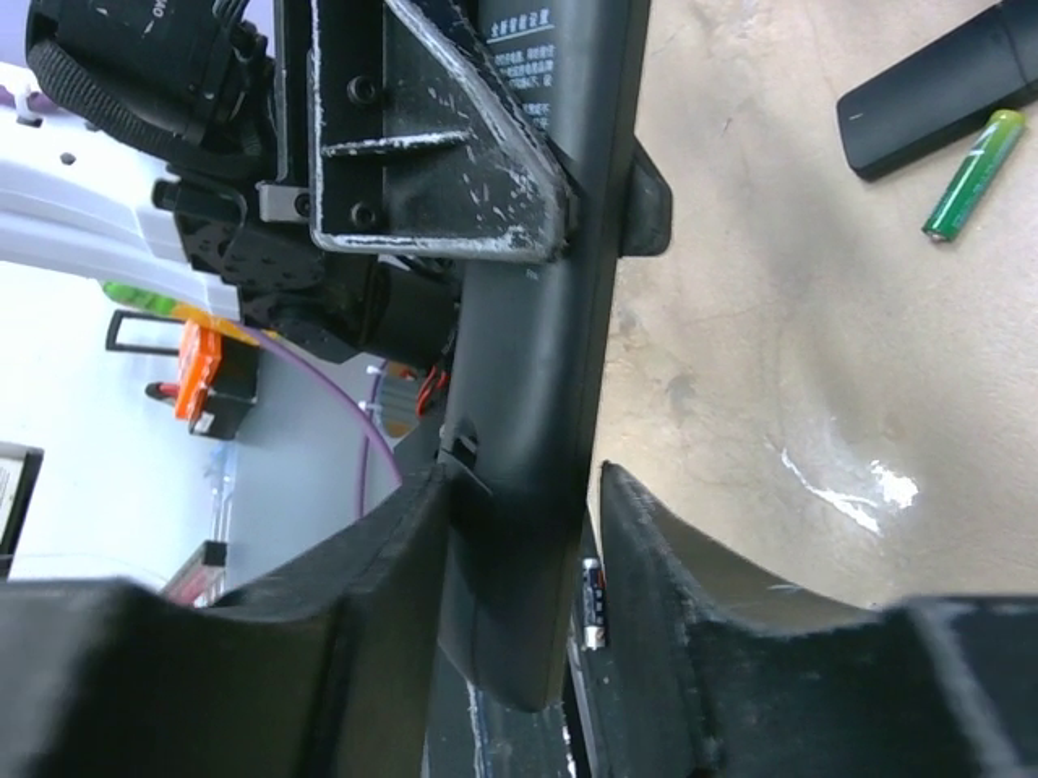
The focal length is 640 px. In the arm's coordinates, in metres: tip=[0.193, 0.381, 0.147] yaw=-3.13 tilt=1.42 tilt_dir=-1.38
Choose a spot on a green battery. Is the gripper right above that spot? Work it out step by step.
Green battery: at (1003, 130)
Going straight down, the gripper lands at: (525, 475)
Offset right in the picture ≈ 0.098 m
Offset up in the picture ≈ 0.118 m
Picture right, in the arm's axes = (cos(yaw), sin(yaw)) = (cos(-3.13), sin(-3.13)) = (-1.000, -0.012)
Picture up, in the arm's axes = (-sin(yaw), cos(yaw)) = (0.012, -1.000)
Move = offset right * picture right + offset up * picture up = 0.098 * (-1.000, -0.012) + 0.118 * (0.012, -1.000) = (-0.097, -0.119) m
Target = tip + move = (0.193, 0.381) + (-0.097, -0.119) = (0.096, 0.262) m
Length of the move = sqrt((-0.097)^2 + (-0.119)^2) = 0.154 m
Lined up (within 0.02 m)? 0.154 >= 0.02, so no
